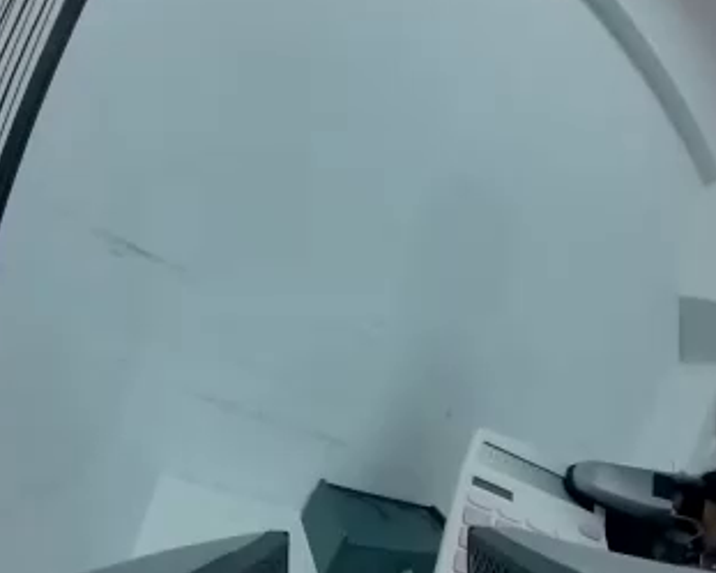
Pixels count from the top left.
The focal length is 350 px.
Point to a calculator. (509, 514)
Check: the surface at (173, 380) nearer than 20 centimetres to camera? No.
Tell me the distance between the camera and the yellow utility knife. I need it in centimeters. I don't see a yellow utility knife.
